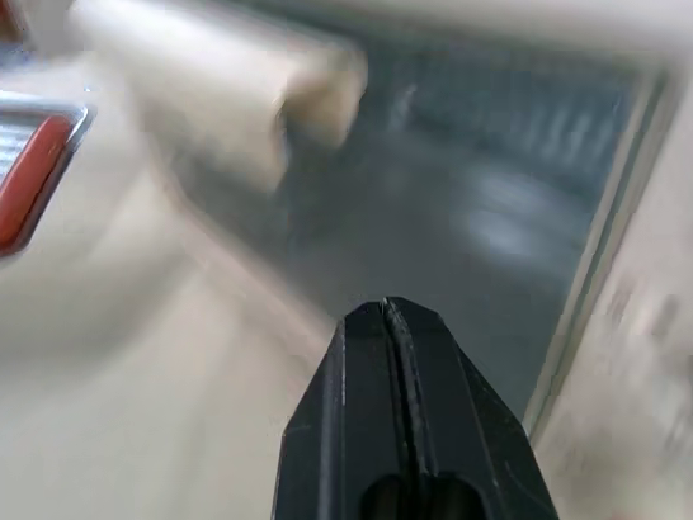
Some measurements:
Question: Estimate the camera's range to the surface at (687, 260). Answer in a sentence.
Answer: The range from the camera to the surface at (687, 260) is 99 mm.

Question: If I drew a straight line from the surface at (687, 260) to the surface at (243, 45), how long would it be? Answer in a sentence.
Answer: In the real scene, the surface at (687, 260) and the surface at (243, 45) are separated by 127 mm, point to point.

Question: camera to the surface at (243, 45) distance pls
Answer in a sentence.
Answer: From where the picture was taken, the surface at (243, 45) is about 147 mm away.

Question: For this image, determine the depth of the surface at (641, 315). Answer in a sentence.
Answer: The z-distance from the camera to the surface at (641, 315) is 111 mm.

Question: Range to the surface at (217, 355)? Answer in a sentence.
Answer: As far as I can tell, the surface at (217, 355) is 286 mm from the camera.

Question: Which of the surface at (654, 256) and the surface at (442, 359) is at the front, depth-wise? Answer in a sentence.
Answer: Measured from the camera, the closer of the surface at (654, 256) and the surface at (442, 359) is the surface at (442, 359).

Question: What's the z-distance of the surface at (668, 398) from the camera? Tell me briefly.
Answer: The depth at the surface at (668, 398) is 112 mm.

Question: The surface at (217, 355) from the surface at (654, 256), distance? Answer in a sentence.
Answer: Between the surface at (217, 355) and the surface at (654, 256), the distance is 236 mm.

